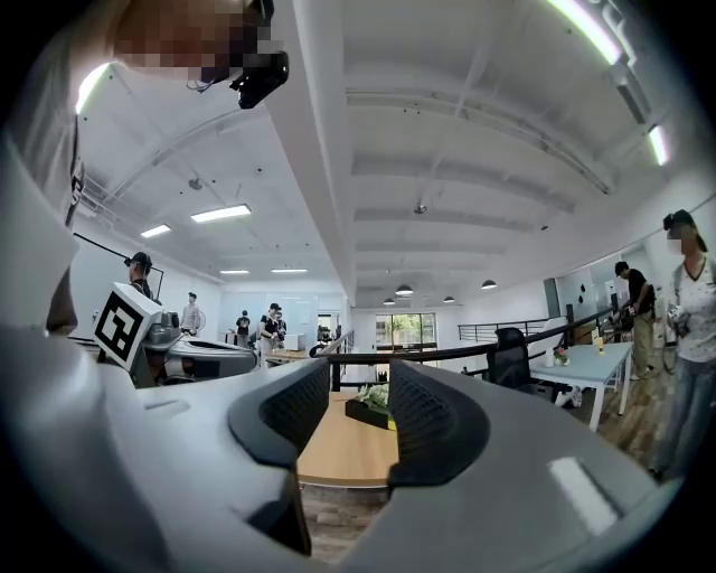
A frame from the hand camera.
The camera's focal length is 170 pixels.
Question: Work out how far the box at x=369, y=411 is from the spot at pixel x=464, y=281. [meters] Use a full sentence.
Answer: Between the box at x=369, y=411 and the spot at pixel x=464, y=281, the distance is 7.777 m.

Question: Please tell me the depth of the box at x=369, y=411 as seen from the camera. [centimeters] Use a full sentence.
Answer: The z-distance from the camera to the box at x=369, y=411 is 72.1 cm.

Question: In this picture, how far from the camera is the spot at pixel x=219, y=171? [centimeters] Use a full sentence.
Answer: The estimated depth of the spot at pixel x=219, y=171 from the camera is 224.4 cm.

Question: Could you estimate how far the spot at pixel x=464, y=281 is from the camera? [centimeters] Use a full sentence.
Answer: The z-distance from the camera to the spot at pixel x=464, y=281 is 685.3 cm.

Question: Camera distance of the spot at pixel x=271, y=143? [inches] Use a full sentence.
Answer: The distance from the camera to the spot at pixel x=271, y=143 is 78.8 in.

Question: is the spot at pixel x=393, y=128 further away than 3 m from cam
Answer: No

